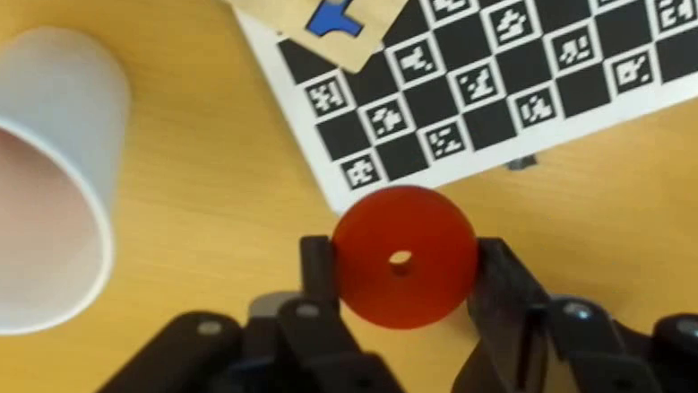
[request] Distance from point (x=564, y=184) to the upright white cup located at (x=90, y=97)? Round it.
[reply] Approx. 23 centimeters.
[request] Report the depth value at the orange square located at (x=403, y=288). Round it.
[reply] Approx. 16 centimeters.
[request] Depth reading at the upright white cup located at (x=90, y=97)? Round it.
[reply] Approx. 23 centimeters.
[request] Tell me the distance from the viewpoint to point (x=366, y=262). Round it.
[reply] Approx. 16 centimeters.
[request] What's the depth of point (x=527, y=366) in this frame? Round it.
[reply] Approx. 14 centimeters.
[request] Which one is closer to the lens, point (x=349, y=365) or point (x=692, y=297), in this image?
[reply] Point (x=349, y=365).
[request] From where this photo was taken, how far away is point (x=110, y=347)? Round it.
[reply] Approx. 38 centimeters.
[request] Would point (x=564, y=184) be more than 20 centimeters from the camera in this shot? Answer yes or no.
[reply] Yes.
